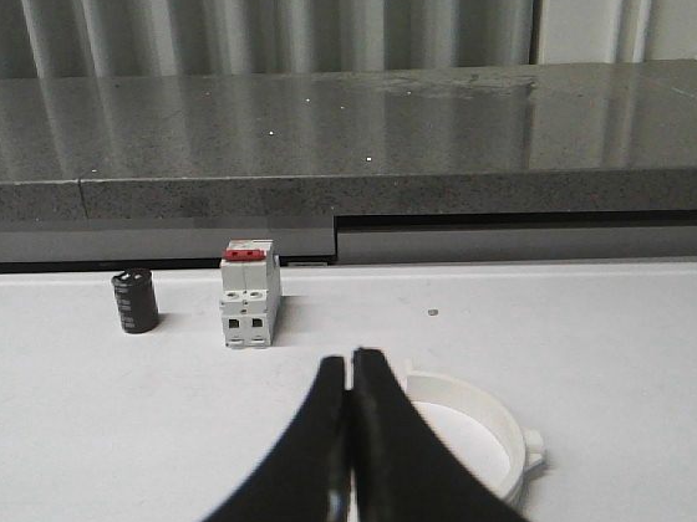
i need the depth for the spot at pixel (98,440)
Use millimetres. Leave out the unit. 395
How far are the spot at pixel (147,213) and the spot at pixel (644,24) from each other? Use millimetres. Leave out the unit. 907
Please determine how far apart the spot at pixel (220,395) and the spot at pixel (130,172) are. Use millimetres. Leave out the unit. 254
How far away does the spot at pixel (644,24) sit from the point where this was shot? Use millimetres. Leave out the unit. 1034
From where this photo was taken, how far away is the spot at pixel (147,213)? Use millimetres. Leave out the unit. 561
distance from camera to the spot at pixel (225,19)? Use millimetres. Leave out the unit. 1068
